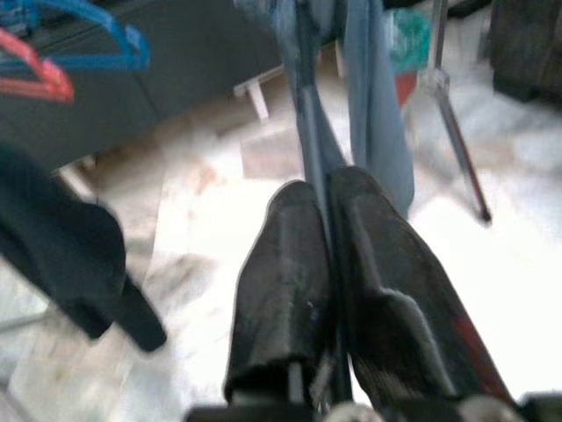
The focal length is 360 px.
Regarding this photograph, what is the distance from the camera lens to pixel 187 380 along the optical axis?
827 millimetres

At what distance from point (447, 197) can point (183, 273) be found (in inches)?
31.68

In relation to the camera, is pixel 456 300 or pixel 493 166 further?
pixel 493 166

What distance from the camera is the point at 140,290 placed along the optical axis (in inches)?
28.29

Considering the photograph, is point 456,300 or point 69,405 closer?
point 456,300

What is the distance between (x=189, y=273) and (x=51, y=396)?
0.435 meters

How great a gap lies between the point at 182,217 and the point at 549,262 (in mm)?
1059

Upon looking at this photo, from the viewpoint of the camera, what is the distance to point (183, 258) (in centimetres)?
109.7

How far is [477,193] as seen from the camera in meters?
0.889

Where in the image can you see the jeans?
(375,105)

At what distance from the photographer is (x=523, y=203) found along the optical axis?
965 mm

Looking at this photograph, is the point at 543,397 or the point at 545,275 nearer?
the point at 543,397

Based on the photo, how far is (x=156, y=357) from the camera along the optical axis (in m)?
0.883

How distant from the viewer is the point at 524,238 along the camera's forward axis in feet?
2.943

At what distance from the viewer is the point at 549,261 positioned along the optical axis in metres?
0.848

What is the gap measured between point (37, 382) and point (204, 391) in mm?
463

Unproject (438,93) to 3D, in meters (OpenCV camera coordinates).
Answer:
(0.367, -0.269, 0.838)

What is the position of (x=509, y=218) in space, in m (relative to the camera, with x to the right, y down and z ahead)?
(0.602, 0.028, 0.943)
